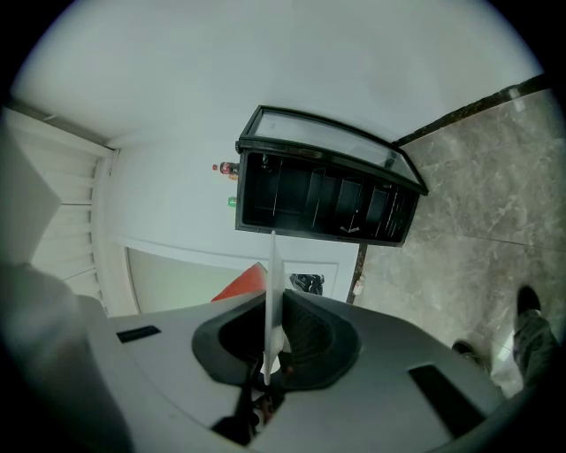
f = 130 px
the depth at the point at 384,188?
Answer: 705 millimetres
Give me the depth of the point at 341,107.
Answer: 539 millimetres
In this picture, how far from the camera is the point at 220,206?
Answer: 888 millimetres
Along the viewing direction, how far away is the point at 327,272?
Answer: 1050 millimetres
what depth is the point at 186,171 at
Answer: 819 millimetres
Determine whether the point at 300,203 is located at a distance greater than 2000 millimetres from the camera.
Answer: no
What is the distance between the camera and the point at 184,141?
Answer: 773 millimetres
Estimate the distance that separates the point at 184,141 and the point at 327,272.
Answer: 1549 millimetres
